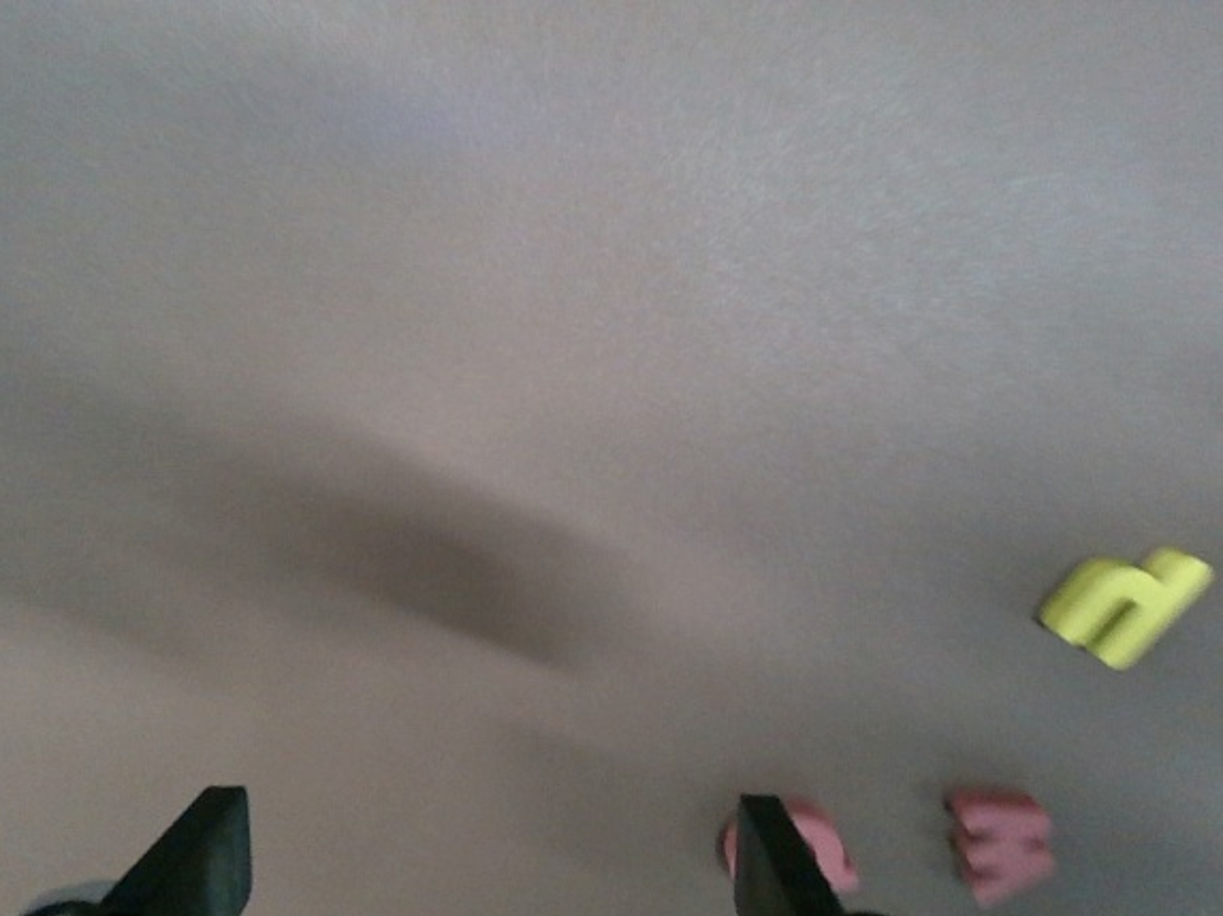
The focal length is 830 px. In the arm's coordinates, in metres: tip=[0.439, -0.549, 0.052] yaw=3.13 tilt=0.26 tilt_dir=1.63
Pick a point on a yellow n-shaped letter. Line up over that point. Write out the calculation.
Yellow n-shaped letter: at (1110, 609)
Where the gripper would land: (503, 676)
Offset right in the picture: about 0.159 m
Offset up in the picture: about 0.017 m
Picture right, in the arm's axes = (cos(yaw), sin(yaw)) = (cos(3.13), sin(3.13)) = (-1.000, 0.012)
Picture up, in the arm's axes = (-sin(yaw), cos(yaw)) = (-0.012, -1.000)
Move = offset right * picture right + offset up * picture up = 0.159 * (-1.000, 0.012) + 0.017 * (-0.012, -1.000) = (-0.159, -0.015) m
Target = tip + move = (0.439, -0.549) + (-0.159, -0.015) = (0.280, -0.564) m
Length of the move = sqrt((-0.159)^2 + (-0.015)^2) = 0.160 m
Lined up before the move (within 0.02 m)? 0.160 >= 0.02, so no
